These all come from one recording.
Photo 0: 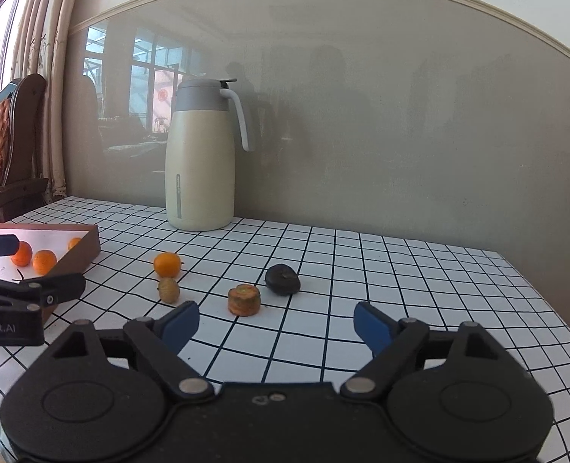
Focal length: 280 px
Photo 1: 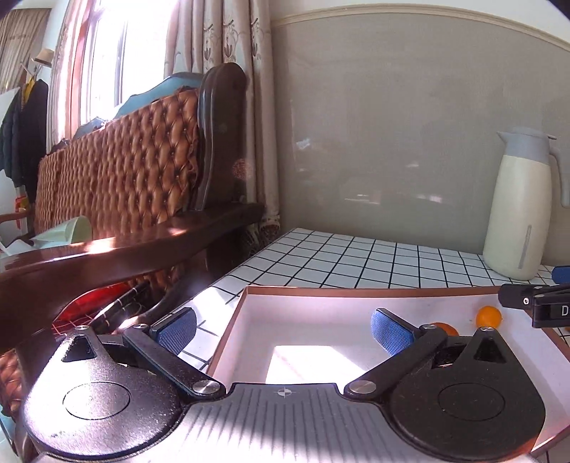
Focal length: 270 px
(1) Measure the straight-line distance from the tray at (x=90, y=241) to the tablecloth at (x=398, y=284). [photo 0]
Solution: 45.5 cm.
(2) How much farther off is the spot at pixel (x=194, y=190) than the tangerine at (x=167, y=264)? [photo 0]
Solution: 13.7 cm.
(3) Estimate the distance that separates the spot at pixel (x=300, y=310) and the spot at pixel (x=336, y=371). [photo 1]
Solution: 8.1 cm.
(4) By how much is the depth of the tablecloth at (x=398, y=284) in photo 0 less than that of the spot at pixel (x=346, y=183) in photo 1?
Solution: 21.9 cm.
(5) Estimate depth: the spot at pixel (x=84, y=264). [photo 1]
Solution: 24.3 cm.
